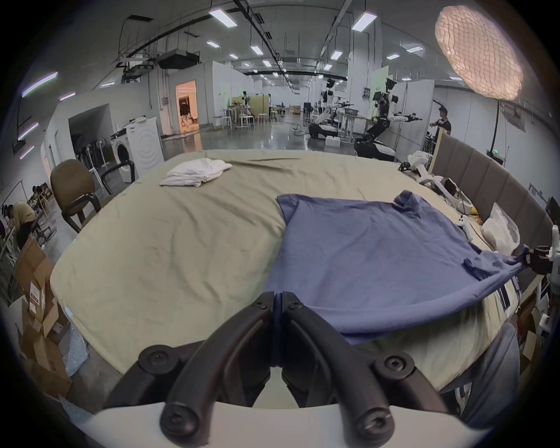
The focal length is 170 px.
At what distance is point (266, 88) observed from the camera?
204.12 inches

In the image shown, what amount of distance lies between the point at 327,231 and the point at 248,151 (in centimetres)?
78.6

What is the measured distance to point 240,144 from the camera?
3.195 meters

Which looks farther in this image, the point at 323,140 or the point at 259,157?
the point at 323,140

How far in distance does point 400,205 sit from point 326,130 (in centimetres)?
359.7

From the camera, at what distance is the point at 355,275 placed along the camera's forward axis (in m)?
0.278

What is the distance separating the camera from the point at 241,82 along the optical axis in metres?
4.967

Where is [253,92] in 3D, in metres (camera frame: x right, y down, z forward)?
(-1.109, -5.382, 5.293)

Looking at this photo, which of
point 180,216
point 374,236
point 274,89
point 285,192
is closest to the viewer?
point 374,236

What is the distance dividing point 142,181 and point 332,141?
3.406m

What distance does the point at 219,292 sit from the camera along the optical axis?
10.08 inches

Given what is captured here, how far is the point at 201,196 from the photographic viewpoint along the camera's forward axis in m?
0.499

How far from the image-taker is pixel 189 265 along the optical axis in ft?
0.966

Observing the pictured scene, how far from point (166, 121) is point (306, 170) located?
7.544 meters

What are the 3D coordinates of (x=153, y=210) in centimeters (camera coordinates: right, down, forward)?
(-41.7, -4.5, 43.9)

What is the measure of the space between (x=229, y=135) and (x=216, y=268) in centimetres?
469.1

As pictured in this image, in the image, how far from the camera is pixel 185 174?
1.920 ft

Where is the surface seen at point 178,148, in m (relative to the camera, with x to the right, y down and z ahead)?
(-2.600, -1.920, 3.397)

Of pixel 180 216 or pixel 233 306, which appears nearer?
pixel 233 306

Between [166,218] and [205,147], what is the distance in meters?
3.562

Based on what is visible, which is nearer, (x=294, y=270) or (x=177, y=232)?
(x=294, y=270)

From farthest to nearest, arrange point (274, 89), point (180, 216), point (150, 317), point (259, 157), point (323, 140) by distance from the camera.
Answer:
point (274, 89), point (323, 140), point (259, 157), point (180, 216), point (150, 317)

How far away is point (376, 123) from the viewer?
206.5 centimetres
